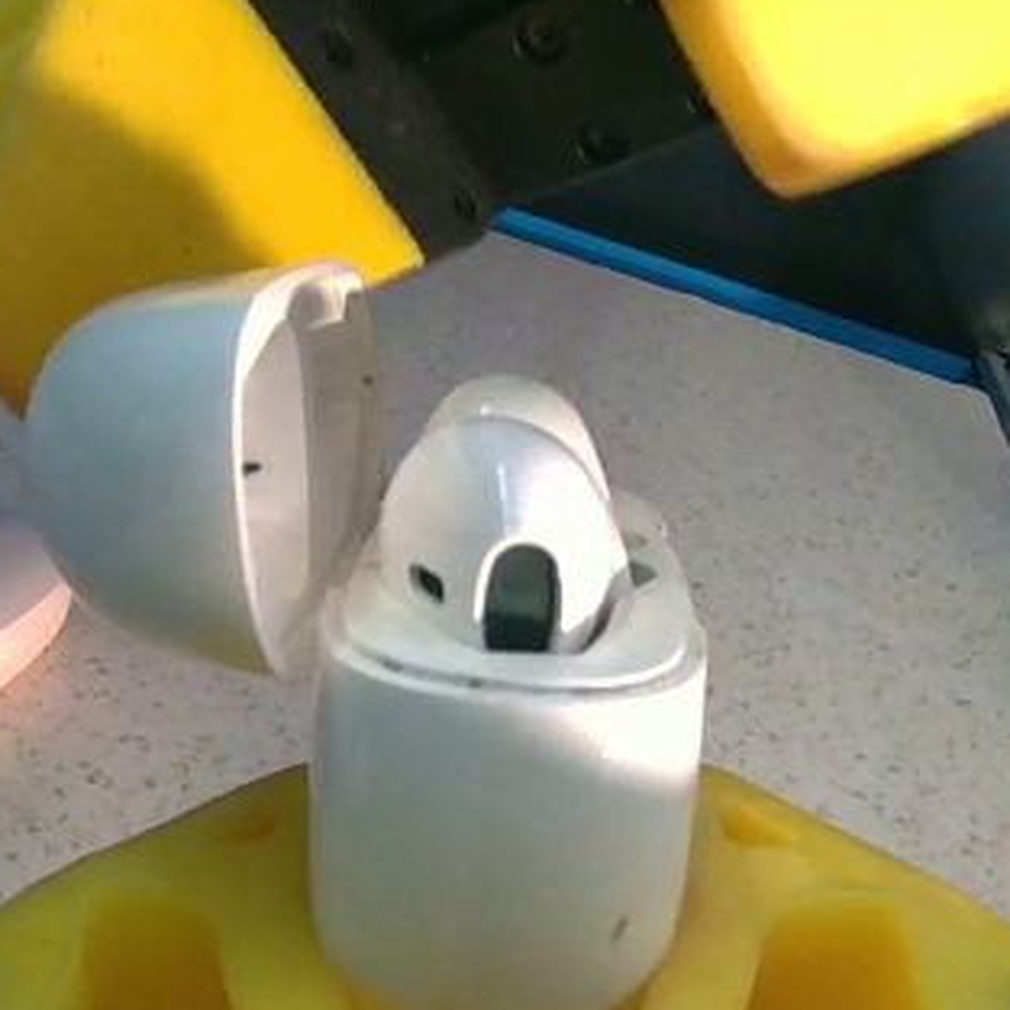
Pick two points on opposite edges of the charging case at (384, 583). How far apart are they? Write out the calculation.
True span ~ 4.0 cm
Opposite edges: (197, 289), (641, 985)
Span in the image = sqrt((641 - 197)**2 + (985 - 289)**2) = 826 px
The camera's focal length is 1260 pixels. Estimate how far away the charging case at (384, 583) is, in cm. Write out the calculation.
Distance = focal length * true span / span in the image = 1260 * 4.0 / 826 = 6.1 cm
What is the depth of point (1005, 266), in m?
0.726
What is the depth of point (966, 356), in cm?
75.0
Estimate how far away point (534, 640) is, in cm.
6.0
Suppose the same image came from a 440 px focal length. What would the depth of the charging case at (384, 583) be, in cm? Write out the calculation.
Distance = focal length * true span / span in the image = 440 * 4.0 / 826 = 2.1 cm
